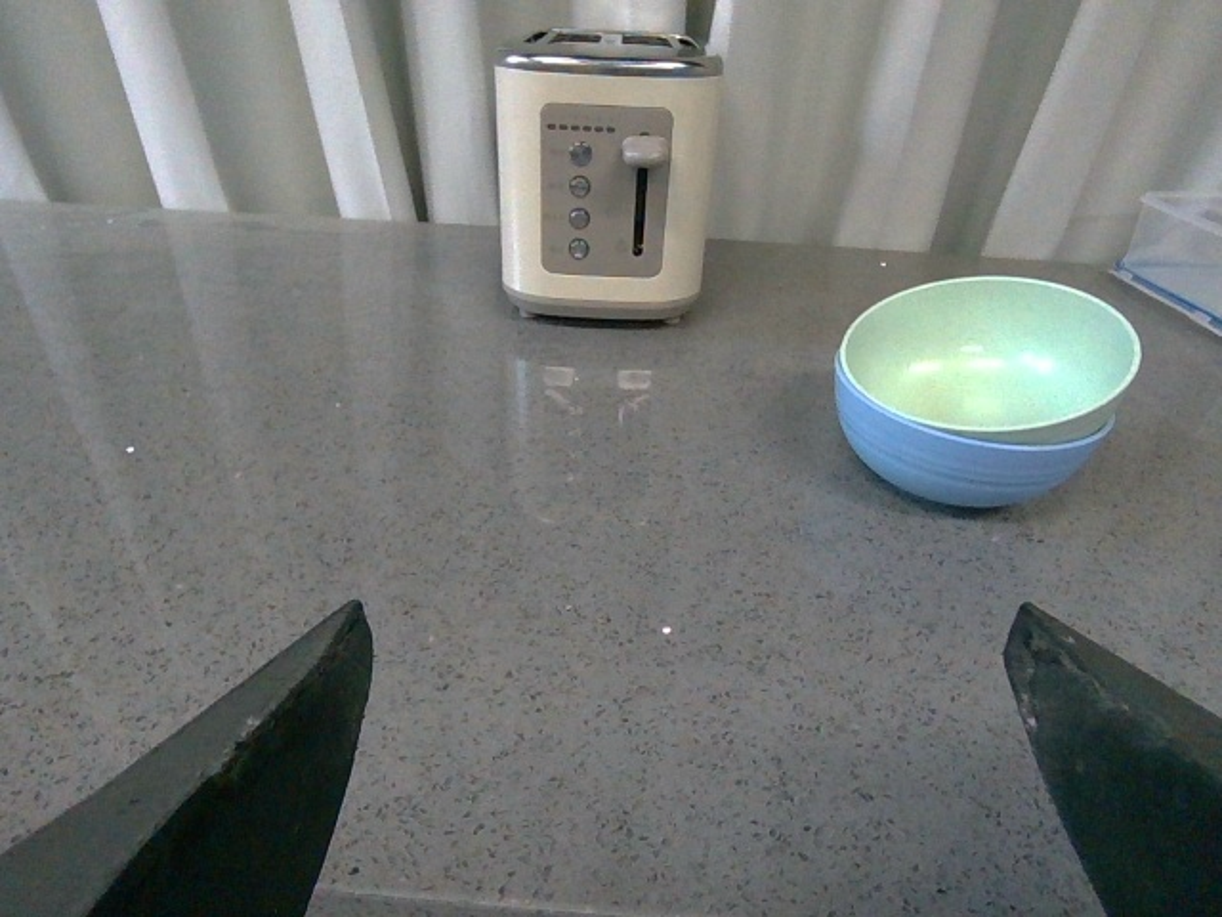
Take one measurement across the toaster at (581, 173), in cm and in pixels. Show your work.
Physical span ≈ 14.8 cm
Edges: (498, 170), (710, 179)
Span in pixels = sqrt((710 - 498)^2 + (179 - 170)^2) = 212 px
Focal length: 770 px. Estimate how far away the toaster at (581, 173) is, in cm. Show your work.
Depth = focal length * physical span / span in pixels = 770 * 14.8 / 212 = 53.8 cm
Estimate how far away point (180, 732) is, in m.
0.073
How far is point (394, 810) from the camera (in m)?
0.240
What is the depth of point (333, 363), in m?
0.513
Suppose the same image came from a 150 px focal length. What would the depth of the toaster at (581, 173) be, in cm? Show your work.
Depth = focal length * physical span / span in pixels = 150 * 14.8 / 212 = 10.5 cm
